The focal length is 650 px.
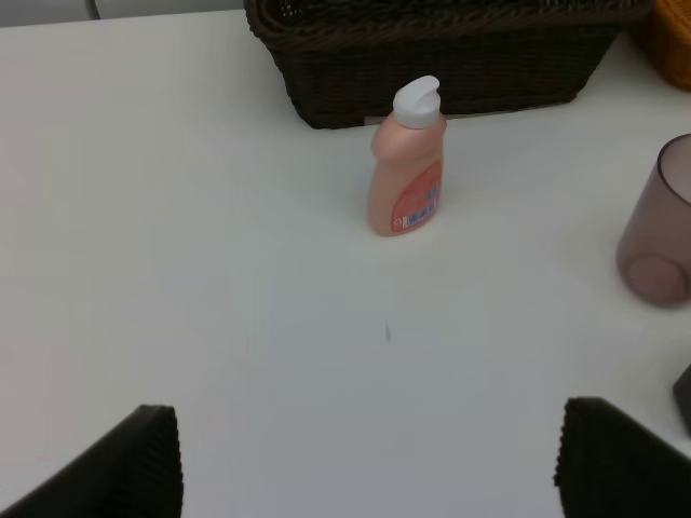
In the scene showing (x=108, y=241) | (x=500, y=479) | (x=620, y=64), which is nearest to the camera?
(x=500, y=479)

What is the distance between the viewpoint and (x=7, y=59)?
623 mm

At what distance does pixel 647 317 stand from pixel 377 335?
0.183 metres

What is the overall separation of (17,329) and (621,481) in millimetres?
426

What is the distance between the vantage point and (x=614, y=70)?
0.625 meters

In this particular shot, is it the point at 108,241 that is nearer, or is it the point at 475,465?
the point at 475,465

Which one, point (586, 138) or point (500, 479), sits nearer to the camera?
point (500, 479)

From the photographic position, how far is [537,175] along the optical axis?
21.00 inches

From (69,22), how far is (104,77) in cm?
13.2

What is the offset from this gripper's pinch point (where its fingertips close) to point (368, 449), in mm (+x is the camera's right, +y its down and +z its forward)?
(7, 80, 264)

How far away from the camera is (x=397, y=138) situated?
1.331 feet

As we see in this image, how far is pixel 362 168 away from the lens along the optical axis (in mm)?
537

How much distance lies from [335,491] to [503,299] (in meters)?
0.176

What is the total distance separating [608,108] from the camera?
58.8 centimetres

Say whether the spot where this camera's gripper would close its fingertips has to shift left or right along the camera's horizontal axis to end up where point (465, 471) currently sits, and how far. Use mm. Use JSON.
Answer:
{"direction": "right", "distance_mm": 63}

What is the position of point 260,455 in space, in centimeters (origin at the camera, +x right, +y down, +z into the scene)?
(-5.3, 11.3, 38.4)

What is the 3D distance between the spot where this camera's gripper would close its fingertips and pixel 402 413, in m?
0.286

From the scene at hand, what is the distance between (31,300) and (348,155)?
0.262 metres

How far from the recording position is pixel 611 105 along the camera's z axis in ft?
1.941

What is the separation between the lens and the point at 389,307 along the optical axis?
17.74 inches

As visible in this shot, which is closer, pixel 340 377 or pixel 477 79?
pixel 340 377

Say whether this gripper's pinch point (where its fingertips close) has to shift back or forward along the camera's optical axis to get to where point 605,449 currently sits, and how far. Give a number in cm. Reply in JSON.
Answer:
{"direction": "back", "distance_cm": 2.1}

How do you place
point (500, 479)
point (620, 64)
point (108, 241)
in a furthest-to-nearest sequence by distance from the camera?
1. point (620, 64)
2. point (108, 241)
3. point (500, 479)

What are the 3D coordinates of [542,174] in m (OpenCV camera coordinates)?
(0.155, -0.072, 0.534)

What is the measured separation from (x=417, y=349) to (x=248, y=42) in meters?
0.379

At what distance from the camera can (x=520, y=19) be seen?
1.512ft

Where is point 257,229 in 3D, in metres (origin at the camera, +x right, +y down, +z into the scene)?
(-0.071, -0.025, 0.494)
